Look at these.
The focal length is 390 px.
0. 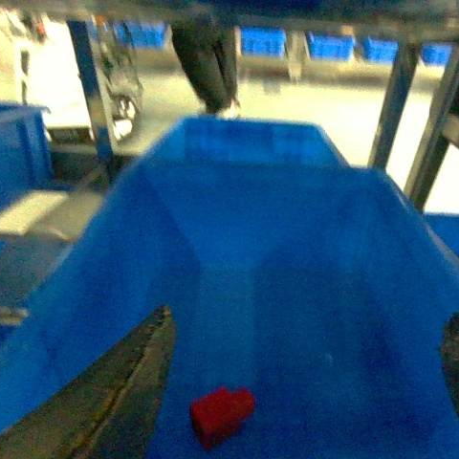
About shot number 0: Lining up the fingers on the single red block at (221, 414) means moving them 2.0 inches left and 9.0 inches down.
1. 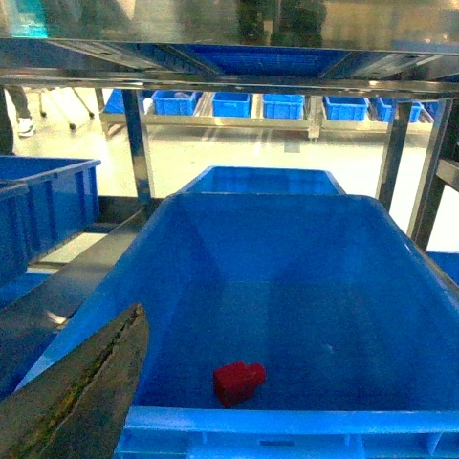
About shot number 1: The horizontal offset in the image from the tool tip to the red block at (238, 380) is 1.7 inches left.
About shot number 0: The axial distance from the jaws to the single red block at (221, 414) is 5.3 inches.
